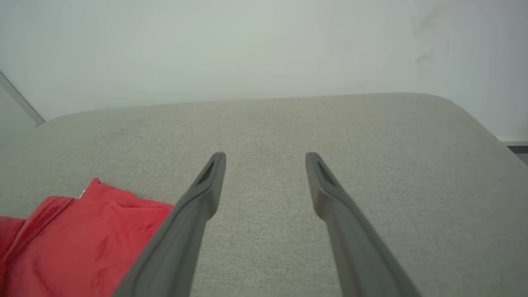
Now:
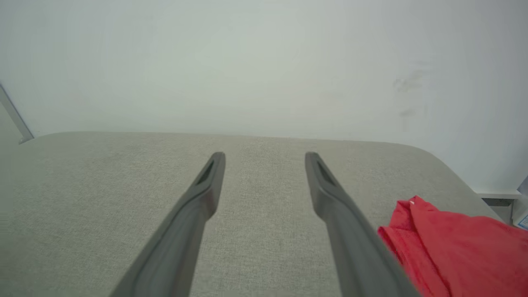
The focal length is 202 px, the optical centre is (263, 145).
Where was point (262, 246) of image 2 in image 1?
[270, 204]
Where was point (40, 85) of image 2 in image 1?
[39, 70]
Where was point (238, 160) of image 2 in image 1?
[242, 124]
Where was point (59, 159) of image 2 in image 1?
[68, 139]
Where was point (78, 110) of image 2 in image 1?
[80, 91]
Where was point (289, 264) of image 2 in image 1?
[298, 219]
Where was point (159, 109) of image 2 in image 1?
[158, 81]
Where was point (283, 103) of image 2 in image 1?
[286, 61]
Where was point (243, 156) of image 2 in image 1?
[247, 120]
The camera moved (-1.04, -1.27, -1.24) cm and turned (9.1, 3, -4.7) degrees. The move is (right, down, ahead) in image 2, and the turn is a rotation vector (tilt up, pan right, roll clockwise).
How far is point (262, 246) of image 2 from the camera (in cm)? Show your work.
In image 1: (270, 204)
Lens distortion: small
With the camera's turn undone = (270, 204) rotated by (-9.1, -3, 4.7) degrees = (253, 241)
Disparity in x = 253 − 262 = -9 px, too small to triangulate
Estimated depth ≈ 25.0 cm
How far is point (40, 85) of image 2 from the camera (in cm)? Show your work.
In image 1: (39, 70)
Lens distortion: too large to triangulate
Estimated depth ≈ 70.5 cm
